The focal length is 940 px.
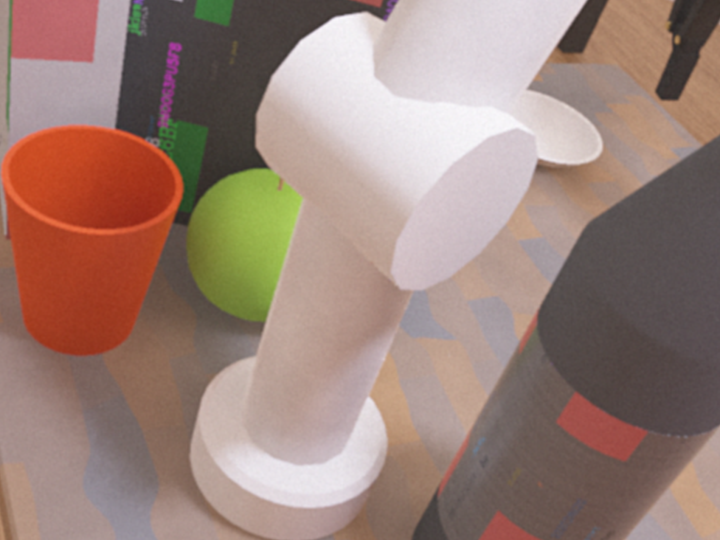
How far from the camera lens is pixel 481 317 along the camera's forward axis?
0.575 m

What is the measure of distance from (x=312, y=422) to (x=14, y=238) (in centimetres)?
16.2

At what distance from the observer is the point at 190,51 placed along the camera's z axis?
0.487m

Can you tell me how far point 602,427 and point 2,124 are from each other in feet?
1.167

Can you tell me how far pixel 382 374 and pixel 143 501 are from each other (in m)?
0.156

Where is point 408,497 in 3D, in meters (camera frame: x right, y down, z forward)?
(0.024, 0.111, 0.457)

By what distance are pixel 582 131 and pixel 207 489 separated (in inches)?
18.62

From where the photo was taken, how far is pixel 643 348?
0.299 metres

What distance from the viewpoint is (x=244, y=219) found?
1.539 feet

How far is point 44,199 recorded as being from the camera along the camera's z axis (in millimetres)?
461

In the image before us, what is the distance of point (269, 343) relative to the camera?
1.255ft

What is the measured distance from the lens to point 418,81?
30.0cm

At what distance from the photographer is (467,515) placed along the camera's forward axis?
1.254 feet

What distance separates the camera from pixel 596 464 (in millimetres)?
330

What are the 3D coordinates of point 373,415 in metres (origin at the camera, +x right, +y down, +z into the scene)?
(0.006, 0.069, 0.444)

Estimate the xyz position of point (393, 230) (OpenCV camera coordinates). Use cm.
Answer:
(1.0, -1.2, 29.6)

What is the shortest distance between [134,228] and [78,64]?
0.101m
